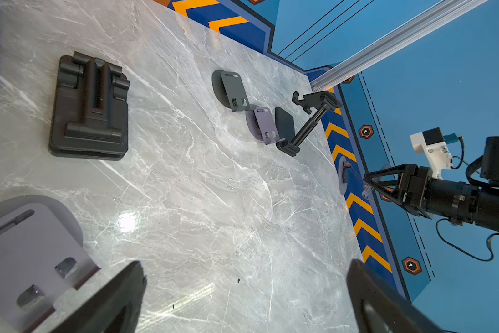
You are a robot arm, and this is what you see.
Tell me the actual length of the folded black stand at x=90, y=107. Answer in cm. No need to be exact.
11
